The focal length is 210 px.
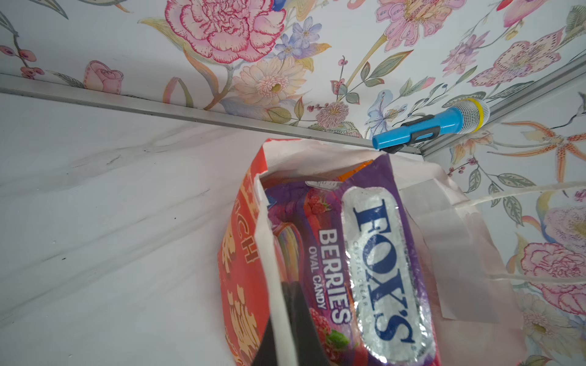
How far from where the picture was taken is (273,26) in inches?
12.36

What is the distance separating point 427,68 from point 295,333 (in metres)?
0.562

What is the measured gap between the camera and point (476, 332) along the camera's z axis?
0.170 metres

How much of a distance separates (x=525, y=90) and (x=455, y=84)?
22.6 cm

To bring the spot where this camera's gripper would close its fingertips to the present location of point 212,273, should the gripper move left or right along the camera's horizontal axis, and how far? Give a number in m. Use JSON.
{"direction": "left", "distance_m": 0.111}

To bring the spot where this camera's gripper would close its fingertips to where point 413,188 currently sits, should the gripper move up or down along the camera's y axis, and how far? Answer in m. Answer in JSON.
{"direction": "up", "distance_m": 0.040}

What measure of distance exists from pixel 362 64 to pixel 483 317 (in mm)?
402

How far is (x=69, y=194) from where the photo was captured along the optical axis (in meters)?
0.261

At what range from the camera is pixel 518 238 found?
57.4cm

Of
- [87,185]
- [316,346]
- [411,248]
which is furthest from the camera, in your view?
[87,185]

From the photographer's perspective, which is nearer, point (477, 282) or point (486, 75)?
point (477, 282)

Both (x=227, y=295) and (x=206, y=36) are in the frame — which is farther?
(x=206, y=36)

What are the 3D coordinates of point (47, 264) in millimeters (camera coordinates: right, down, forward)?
(-271, 90, 230)

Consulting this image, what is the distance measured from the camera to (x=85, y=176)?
0.904 feet

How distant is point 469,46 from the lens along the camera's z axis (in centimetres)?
41.6

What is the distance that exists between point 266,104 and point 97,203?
0.322m

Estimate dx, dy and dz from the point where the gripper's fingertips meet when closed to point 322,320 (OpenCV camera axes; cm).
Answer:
(2.0, 2.8, 2.9)

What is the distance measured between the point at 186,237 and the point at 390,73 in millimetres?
494

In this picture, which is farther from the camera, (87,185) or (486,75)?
(486,75)

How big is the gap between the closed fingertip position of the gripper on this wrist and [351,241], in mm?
49

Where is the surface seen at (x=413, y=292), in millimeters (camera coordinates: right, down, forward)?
(69, 59, 114)

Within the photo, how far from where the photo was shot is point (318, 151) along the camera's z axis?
0.489 ft

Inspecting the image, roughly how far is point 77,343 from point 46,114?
0.276 metres

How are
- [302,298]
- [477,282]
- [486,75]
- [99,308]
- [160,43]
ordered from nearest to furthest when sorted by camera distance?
[302,298] → [477,282] → [99,308] → [160,43] → [486,75]

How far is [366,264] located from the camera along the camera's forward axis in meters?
0.120

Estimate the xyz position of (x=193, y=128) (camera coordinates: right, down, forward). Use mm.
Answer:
(-175, -85, 375)

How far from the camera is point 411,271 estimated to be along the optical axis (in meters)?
0.117
